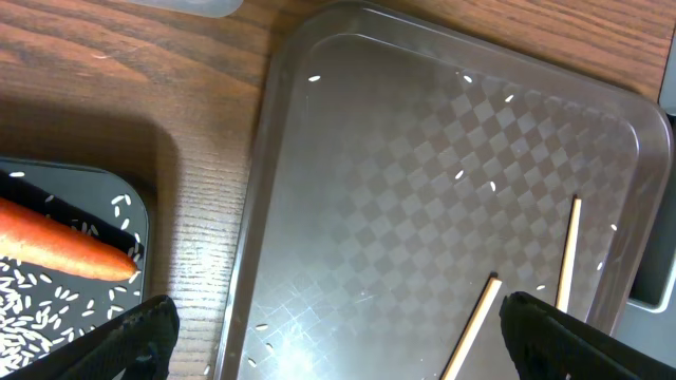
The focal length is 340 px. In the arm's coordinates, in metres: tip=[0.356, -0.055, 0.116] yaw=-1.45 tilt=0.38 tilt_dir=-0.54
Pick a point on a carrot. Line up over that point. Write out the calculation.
Carrot: at (38, 242)
Going straight down, the gripper lands at: (292, 215)
Gap right in the image ≈ -0.126 m
Gap up in the image ≈ -0.005 m
Image right, in the arm's axes = (cos(yaw), sin(yaw)) = (cos(-1.45), sin(-1.45)) = (0.121, -0.993)
Image up, in the arm's axes = (-sin(yaw), cos(yaw)) = (0.993, 0.121)
Move = gap right × image right + gap up × image up = -0.126 × (0.121, -0.993) + (-0.005) × (0.993, 0.121) = (-0.020, 0.125) m
Target = tip + move = (0.356, -0.055) + (-0.020, 0.125) = (0.336, 0.070) m
Length of the move = √((-0.020)² + 0.125²) = 0.127 m
Lined up before the move (within 0.02 m)? 0.127 ≥ 0.02, so no
